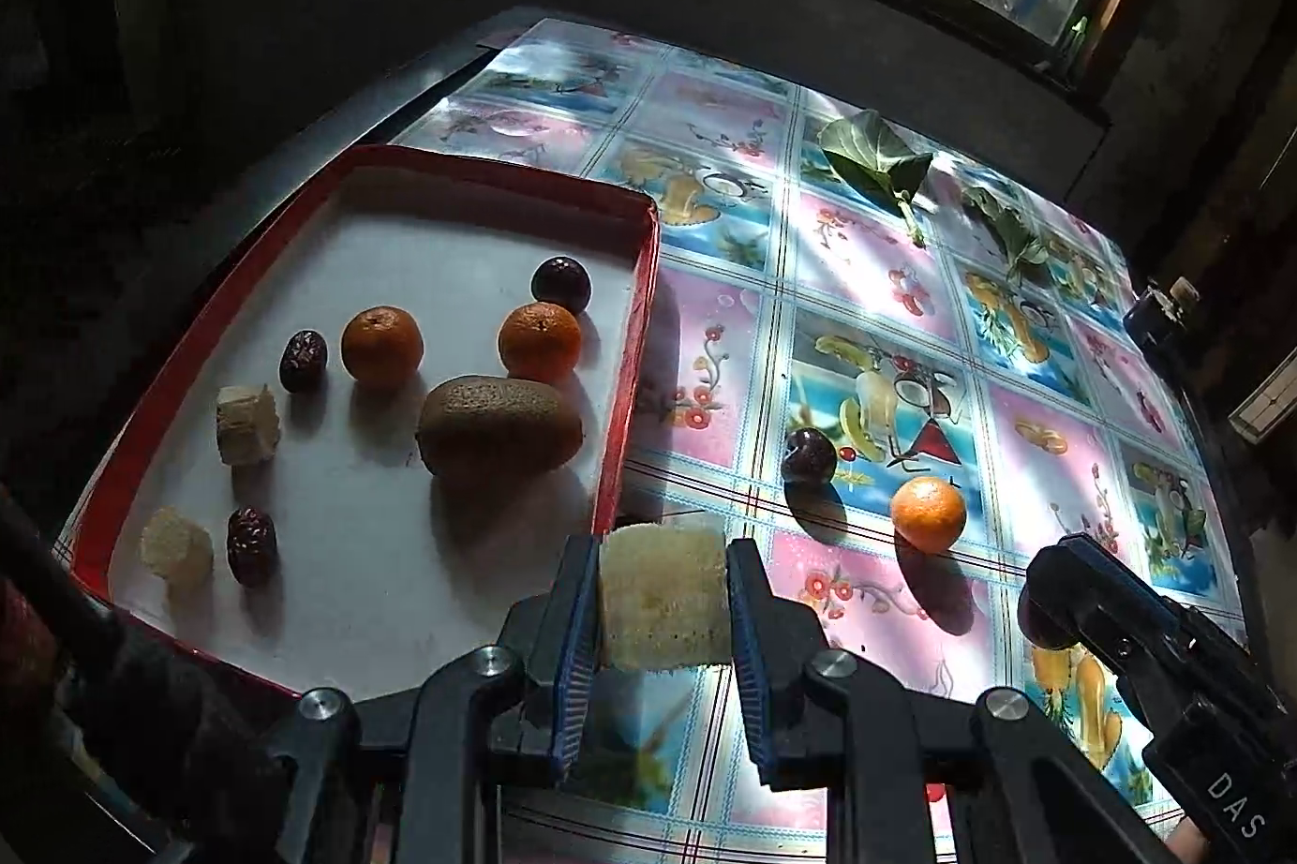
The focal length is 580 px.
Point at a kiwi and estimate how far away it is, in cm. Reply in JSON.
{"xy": [479, 424], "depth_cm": 18.8}
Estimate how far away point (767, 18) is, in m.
1.07
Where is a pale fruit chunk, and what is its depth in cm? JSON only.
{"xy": [245, 410], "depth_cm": 17.8}
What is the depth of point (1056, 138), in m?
1.10
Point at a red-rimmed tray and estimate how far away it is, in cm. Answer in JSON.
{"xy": [390, 580], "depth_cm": 18.5}
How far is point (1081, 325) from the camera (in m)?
0.44
